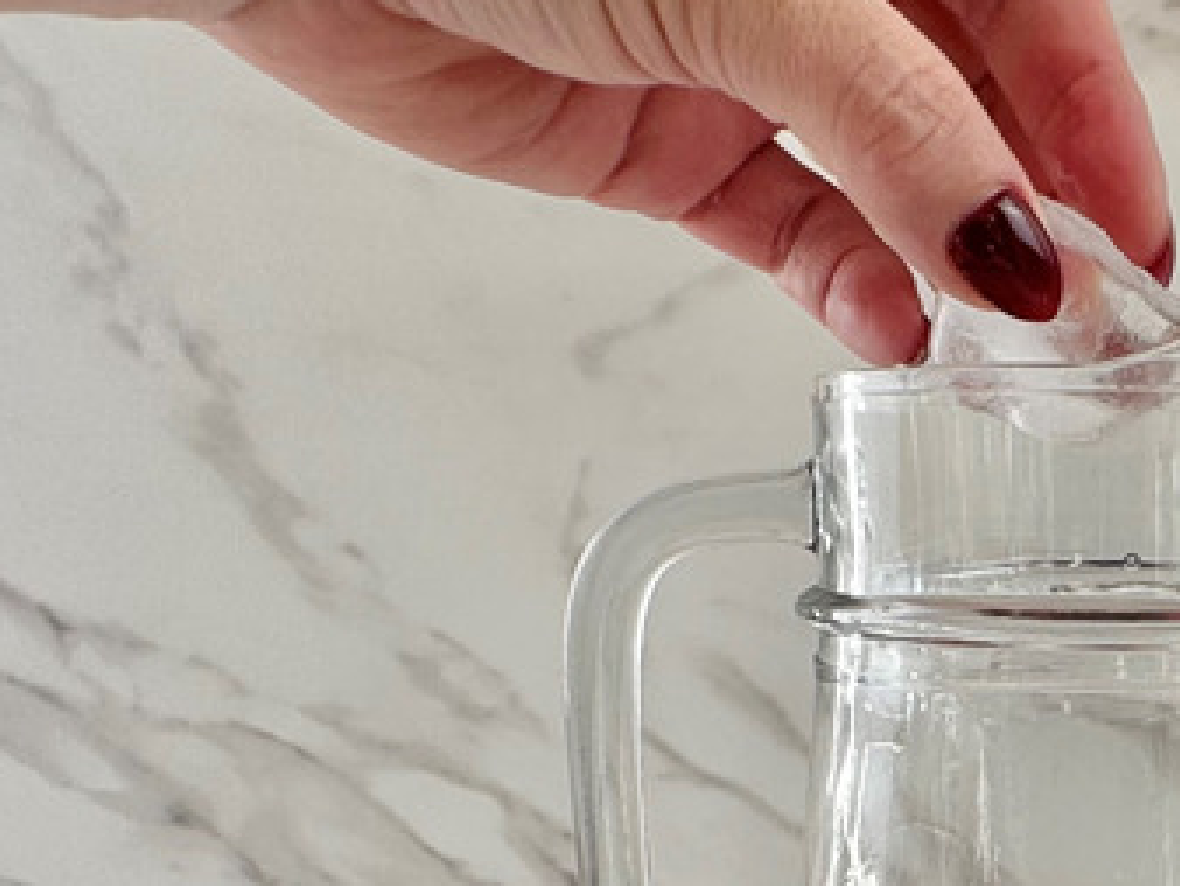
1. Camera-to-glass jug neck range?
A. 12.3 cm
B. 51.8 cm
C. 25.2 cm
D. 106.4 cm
B
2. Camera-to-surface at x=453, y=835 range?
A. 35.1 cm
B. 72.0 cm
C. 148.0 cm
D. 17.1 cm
B
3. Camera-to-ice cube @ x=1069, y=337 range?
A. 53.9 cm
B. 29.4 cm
A
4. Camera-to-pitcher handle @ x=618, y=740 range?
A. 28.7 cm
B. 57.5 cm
B
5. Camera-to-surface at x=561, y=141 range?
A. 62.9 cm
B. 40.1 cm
A
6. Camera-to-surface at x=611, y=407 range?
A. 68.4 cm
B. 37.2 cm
A
